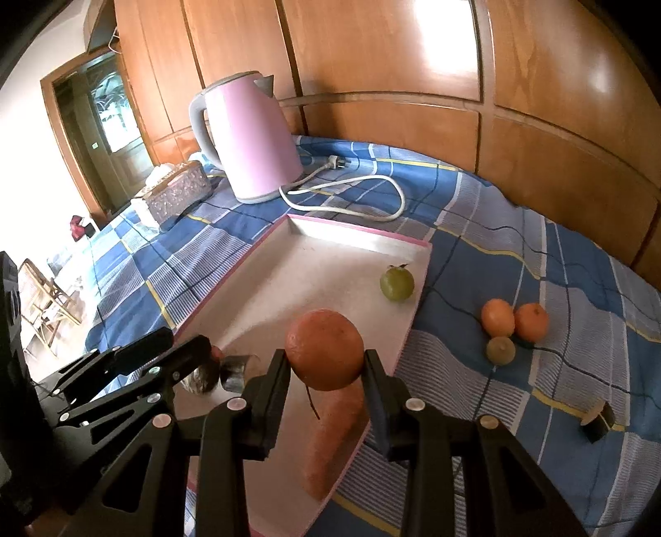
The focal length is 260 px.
xyz of the pink kettle relative to the camera, in mm, axes x forward, y left, z up.
Answer:
(371, 116, 236)
